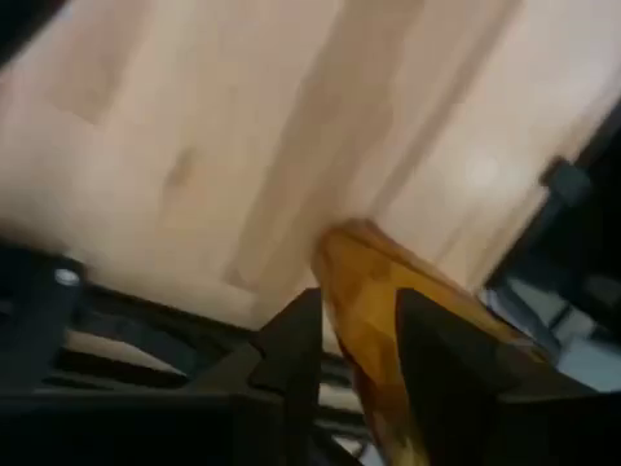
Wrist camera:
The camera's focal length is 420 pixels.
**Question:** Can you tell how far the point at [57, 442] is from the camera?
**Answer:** roughly 0.037 m

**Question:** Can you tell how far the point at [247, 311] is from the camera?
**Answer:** roughly 0.314 m

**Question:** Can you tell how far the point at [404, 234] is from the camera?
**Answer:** roughly 0.328 m

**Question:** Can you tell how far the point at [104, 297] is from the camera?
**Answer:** roughly 0.268 m

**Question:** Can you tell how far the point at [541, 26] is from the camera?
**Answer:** roughly 0.291 m

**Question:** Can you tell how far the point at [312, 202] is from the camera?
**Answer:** roughly 0.292 m

